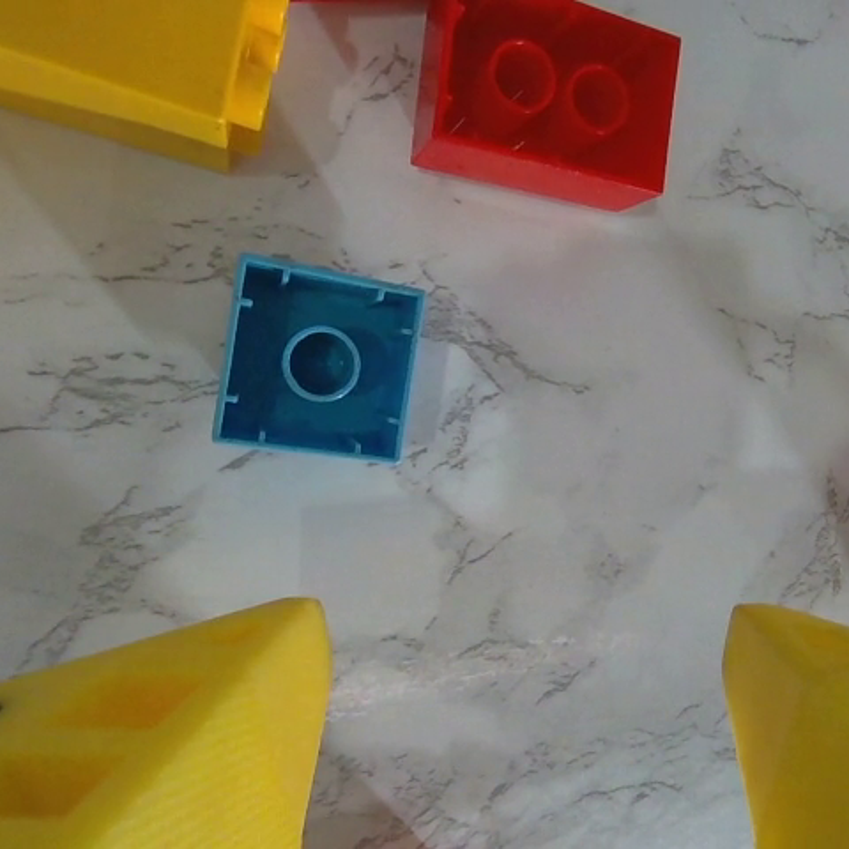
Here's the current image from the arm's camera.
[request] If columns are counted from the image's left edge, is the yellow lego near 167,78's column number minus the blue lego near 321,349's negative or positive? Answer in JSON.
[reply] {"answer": "negative"}
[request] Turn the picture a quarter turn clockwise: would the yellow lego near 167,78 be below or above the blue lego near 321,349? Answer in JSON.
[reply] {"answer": "above"}
